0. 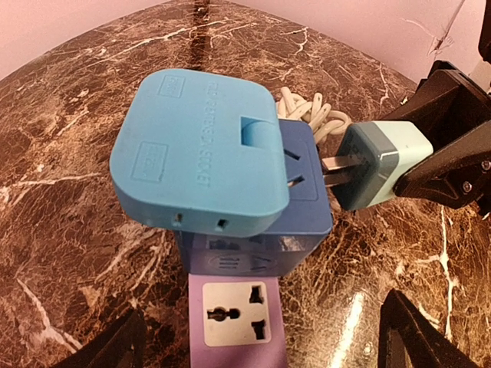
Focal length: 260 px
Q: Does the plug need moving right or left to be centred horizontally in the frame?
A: left
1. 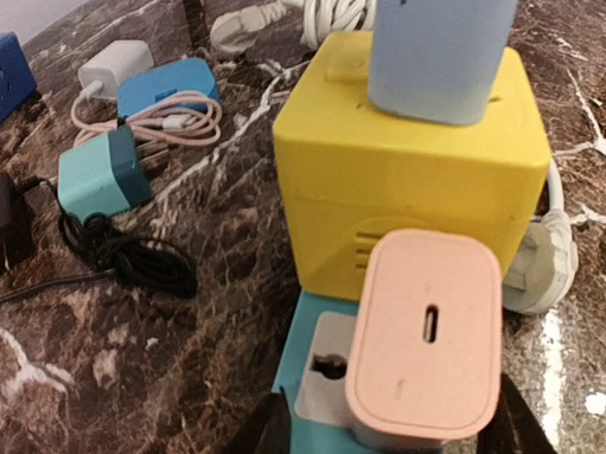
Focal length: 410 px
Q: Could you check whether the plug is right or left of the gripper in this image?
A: left
